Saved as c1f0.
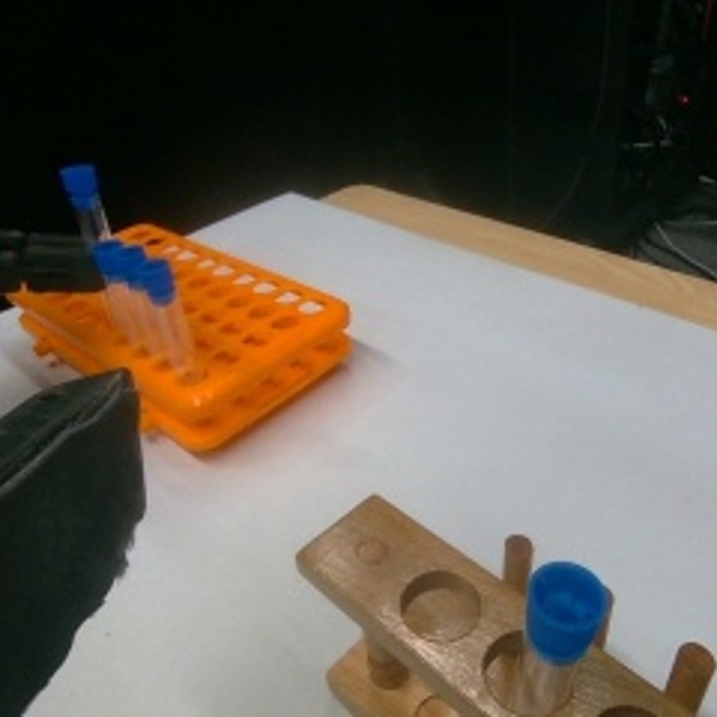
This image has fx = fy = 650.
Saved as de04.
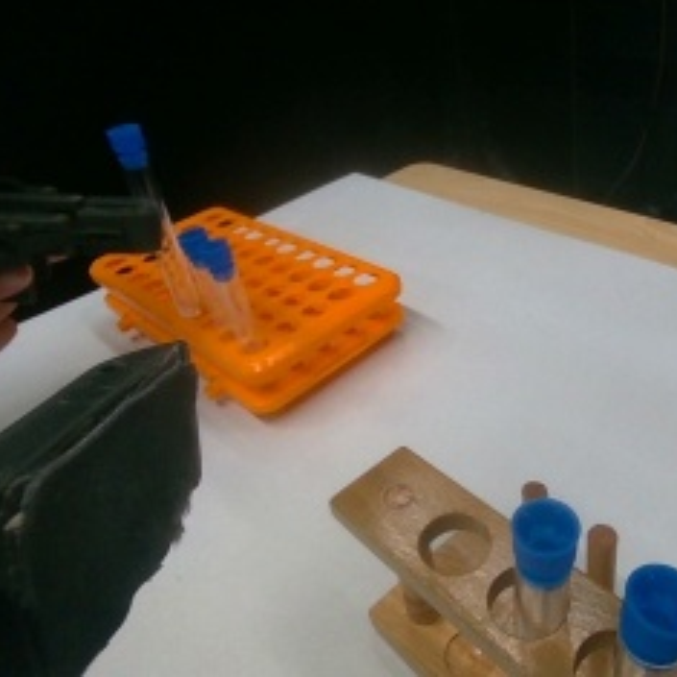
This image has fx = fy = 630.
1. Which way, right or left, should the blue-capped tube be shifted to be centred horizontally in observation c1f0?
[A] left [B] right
[B]
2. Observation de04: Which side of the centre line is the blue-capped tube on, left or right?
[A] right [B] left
[A]
